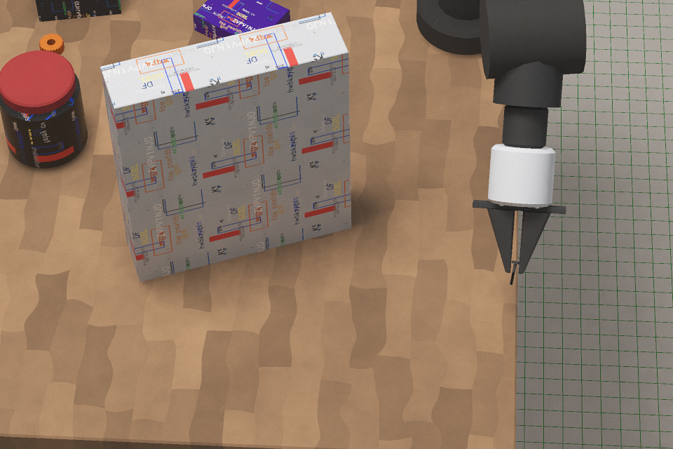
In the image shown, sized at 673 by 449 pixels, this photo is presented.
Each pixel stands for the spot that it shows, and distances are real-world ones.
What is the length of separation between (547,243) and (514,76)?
1.271m

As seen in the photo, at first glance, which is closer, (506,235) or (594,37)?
(506,235)

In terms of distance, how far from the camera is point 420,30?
7.777 feet

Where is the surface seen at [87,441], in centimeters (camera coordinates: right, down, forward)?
(-24.2, 21.2, 205.0)

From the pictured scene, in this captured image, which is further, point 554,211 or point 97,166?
point 97,166

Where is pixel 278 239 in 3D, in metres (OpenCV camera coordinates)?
(-0.060, 0.016, 2.180)

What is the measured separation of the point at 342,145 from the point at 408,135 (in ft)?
0.662

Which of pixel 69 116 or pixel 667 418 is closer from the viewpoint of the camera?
pixel 69 116

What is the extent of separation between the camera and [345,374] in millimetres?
2089

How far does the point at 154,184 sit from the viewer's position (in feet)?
6.736

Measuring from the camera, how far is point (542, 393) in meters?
3.079

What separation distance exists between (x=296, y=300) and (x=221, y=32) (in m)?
0.370

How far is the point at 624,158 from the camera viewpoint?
335.7 centimetres

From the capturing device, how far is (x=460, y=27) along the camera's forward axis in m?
2.333

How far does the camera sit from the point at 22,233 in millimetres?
2207

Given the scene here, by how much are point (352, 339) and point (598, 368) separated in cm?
106.2

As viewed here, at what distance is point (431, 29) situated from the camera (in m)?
2.342
